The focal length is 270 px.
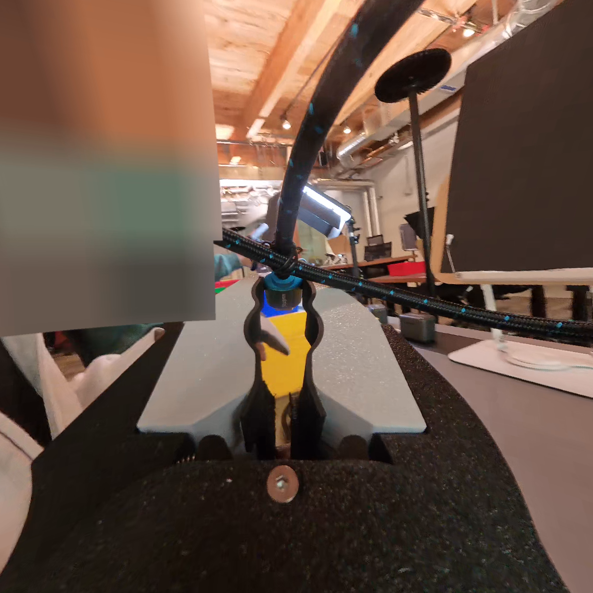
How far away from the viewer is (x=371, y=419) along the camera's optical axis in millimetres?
66

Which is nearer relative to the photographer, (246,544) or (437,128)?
(246,544)

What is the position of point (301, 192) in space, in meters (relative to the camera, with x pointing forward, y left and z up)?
(0.086, -0.001, 0.033)

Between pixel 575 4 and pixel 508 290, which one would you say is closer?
pixel 575 4

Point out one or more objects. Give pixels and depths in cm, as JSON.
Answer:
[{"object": "blue collar", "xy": [282, 282], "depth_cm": 11.9}, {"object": "white stand", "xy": [526, 360], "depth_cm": 48.2}, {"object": "dark monitor", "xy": [533, 144], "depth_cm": 45.8}]

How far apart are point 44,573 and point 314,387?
5.6 centimetres

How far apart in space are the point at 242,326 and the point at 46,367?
27.6 centimetres

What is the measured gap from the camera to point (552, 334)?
3.54 inches

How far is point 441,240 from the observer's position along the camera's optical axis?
0.586 meters

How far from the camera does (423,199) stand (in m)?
1.652

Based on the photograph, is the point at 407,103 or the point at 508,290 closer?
the point at 508,290

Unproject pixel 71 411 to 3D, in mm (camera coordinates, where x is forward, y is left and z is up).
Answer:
(257, 217, -110)

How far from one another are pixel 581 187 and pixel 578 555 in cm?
44.4

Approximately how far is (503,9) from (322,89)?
4.589m

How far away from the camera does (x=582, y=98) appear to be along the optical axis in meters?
0.414

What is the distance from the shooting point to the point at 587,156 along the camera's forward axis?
0.402 metres

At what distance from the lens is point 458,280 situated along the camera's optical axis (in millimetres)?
533

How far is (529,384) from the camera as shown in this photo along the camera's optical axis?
42.4 centimetres
